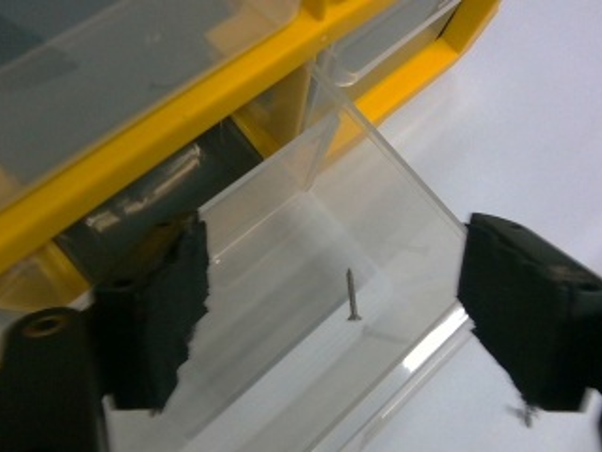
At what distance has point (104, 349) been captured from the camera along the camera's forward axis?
70 mm

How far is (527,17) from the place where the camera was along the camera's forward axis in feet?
0.923

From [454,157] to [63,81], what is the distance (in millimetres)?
219

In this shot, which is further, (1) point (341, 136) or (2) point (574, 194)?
(2) point (574, 194)

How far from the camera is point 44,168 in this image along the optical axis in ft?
0.306

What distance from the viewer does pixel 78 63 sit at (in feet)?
0.259

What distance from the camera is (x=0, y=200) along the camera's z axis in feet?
0.299

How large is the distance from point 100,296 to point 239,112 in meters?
0.156

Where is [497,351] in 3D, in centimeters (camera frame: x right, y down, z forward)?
(4.2, 2.6, 8.6)

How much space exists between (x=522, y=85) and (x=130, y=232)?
10.10 inches

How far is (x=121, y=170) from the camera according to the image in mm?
104

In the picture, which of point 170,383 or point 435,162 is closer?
point 170,383

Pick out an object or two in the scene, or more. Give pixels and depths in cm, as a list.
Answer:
- small screw (352, 294): 21.2 cm
- drawer (283, 300): 21.5 cm

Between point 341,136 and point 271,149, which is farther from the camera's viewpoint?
point 271,149

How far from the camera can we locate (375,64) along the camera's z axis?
5.84 inches

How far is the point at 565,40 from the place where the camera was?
28.1cm

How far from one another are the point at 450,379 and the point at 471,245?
0.147 meters

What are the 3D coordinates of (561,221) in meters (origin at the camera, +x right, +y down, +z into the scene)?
(0.156, -0.003, 0.245)
